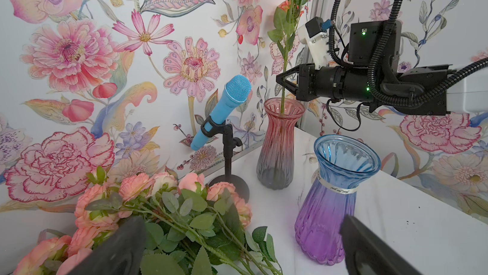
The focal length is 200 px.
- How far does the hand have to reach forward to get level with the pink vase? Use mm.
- Approx. 349 millimetres.
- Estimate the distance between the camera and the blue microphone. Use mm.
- Approx. 373 millimetres.
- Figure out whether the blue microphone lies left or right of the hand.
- Left.
